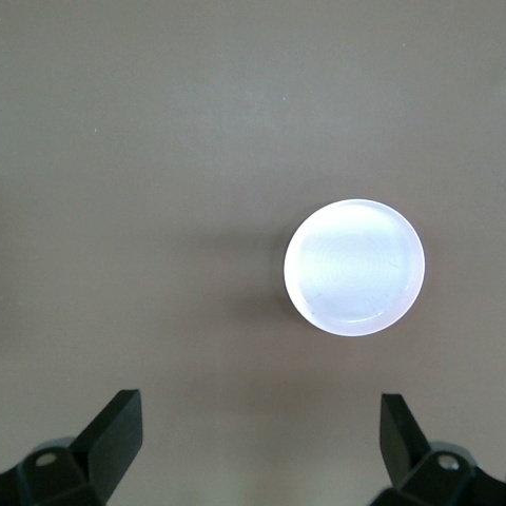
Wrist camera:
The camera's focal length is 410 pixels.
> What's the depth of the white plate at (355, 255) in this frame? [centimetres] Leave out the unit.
54.8
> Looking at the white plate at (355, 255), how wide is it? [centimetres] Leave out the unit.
18.8
